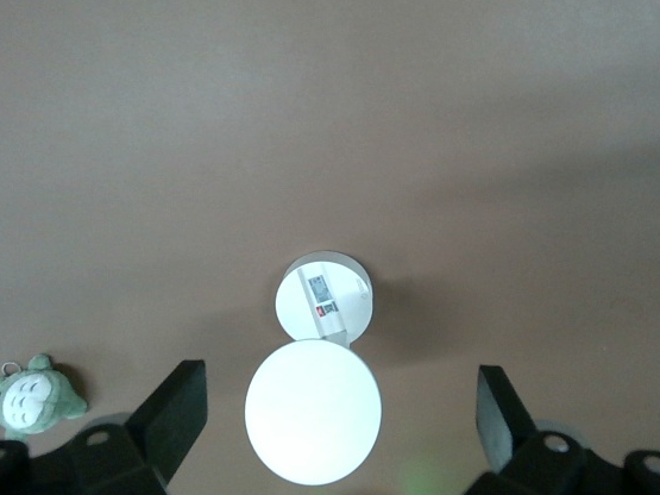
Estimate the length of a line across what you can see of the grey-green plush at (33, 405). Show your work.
Real size ≈ 9.0 cm
Edge pixels: (15, 370), (46, 430)
Apparent size = √((46 − 15)² + (430 − 370)²) = 68 px
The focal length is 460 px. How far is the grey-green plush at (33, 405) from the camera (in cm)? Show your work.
Distance = focal length × real size / apparent size = 460 × 9.0 / 68 = 60.9 cm
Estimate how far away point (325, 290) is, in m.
0.56
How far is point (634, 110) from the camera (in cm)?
53.1
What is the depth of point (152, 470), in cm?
8.7
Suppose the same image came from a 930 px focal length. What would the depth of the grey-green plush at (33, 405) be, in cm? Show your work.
Distance = focal length × real size / apparent size = 930 × 9.0 / 68 = 123.1 cm
